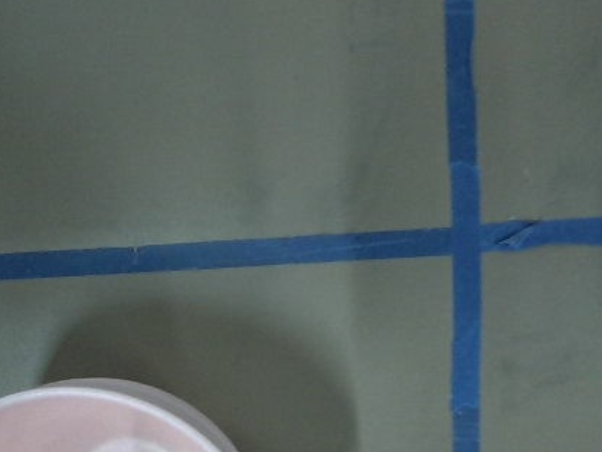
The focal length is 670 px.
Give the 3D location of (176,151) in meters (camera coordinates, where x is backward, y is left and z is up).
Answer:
(-0.237, 0.044, 0.026)

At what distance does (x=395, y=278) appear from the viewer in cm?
23.9

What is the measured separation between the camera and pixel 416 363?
24.1 centimetres

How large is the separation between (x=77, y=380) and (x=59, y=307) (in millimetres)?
28

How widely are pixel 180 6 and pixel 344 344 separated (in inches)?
5.17

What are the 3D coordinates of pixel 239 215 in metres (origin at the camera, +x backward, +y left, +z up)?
(-0.238, 0.022, 0.004)

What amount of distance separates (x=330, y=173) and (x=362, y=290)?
4.3cm

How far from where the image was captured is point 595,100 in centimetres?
23.1

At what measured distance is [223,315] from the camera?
9.52 inches

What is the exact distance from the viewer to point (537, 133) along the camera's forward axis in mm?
233

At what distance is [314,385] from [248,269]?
49mm

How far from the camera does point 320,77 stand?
0.765 feet

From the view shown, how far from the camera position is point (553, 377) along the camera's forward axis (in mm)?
240

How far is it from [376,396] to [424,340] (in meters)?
0.027

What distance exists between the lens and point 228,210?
23.8 centimetres

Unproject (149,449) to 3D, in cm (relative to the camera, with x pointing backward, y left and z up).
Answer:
(-24.6, 5.7, -8.4)

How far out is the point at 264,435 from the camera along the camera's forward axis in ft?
0.806

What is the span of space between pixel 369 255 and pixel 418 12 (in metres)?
0.084
